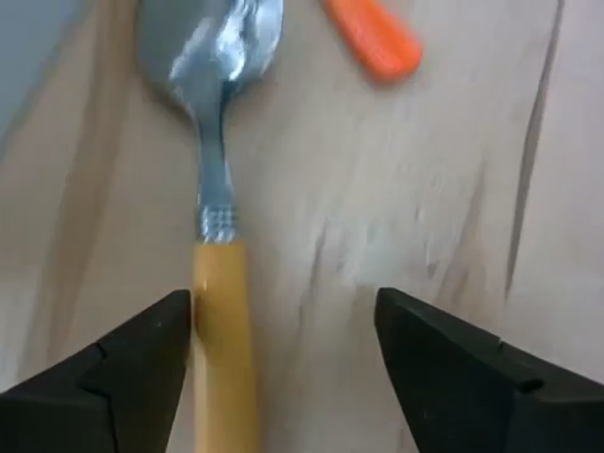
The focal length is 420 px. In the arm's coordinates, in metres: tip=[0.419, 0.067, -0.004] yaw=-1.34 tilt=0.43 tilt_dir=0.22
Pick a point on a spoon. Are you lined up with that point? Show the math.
Spoon: at (206, 38)
Spot straight below the gripper: (282, 302)
Gap right in the picture ≈ -0.022 m
Gap up in the picture ≈ 0.074 m
Picture right, in the arm's axes = (cos(yaw), sin(yaw)) = (cos(-1.34), sin(-1.34)) = (0.229, -0.973)
Picture up, in the arm's axes = (-sin(yaw), cos(yaw)) = (0.973, 0.229)
Move = gap right × picture right + gap up × picture up = -0.022 × (0.229, -0.973) + 0.074 × (0.973, 0.229) = (0.067, 0.038) m
Goal = tip + move = (0.419, 0.067) + (0.067, 0.038) = (0.486, 0.105) m
Length of the move = √(0.067² + 0.038²) = 0.077 m
Lined up (within 0.02 m)? 0.077 ≥ 0.02, so no
